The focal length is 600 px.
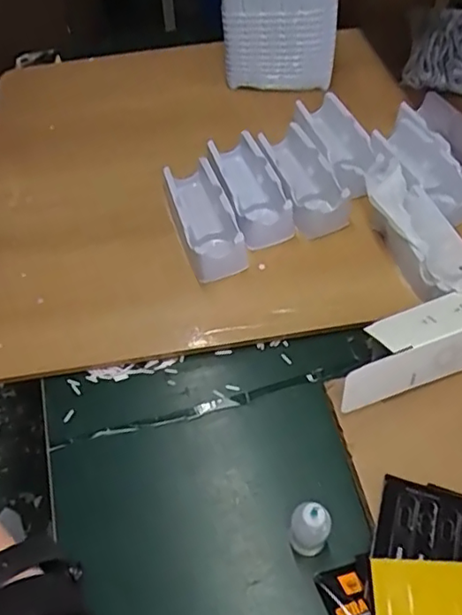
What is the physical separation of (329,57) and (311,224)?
12.64 inches

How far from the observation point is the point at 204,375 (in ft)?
2.271

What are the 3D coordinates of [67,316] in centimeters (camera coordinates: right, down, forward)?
(-19.6, 1.1, 72.1)

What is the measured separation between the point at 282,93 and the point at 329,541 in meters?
0.695

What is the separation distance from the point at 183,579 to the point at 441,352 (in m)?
0.337

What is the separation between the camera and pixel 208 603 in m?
0.564

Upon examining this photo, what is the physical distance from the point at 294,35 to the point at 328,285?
411mm

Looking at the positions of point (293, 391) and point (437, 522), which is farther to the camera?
point (293, 391)

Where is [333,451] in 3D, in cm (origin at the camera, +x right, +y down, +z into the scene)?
(10.7, 15.0, 63.7)

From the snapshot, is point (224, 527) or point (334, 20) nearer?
point (224, 527)

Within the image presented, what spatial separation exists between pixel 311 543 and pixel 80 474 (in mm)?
243

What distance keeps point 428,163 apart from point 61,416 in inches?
23.49

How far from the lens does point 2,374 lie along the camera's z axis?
0.684m

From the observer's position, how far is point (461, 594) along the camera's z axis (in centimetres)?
53.5

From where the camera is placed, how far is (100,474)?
0.622 meters

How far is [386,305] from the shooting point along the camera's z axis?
0.726 meters

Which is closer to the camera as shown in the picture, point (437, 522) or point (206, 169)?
point (437, 522)

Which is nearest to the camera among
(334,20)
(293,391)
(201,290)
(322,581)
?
(322,581)

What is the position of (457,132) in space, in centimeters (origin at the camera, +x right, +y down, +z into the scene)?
(31.8, -24.5, 83.9)

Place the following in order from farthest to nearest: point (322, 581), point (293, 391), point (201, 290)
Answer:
point (201, 290) → point (293, 391) → point (322, 581)

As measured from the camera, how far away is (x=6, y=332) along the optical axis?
0.691m

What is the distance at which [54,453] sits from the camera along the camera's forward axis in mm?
642

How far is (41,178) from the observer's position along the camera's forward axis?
2.763 ft
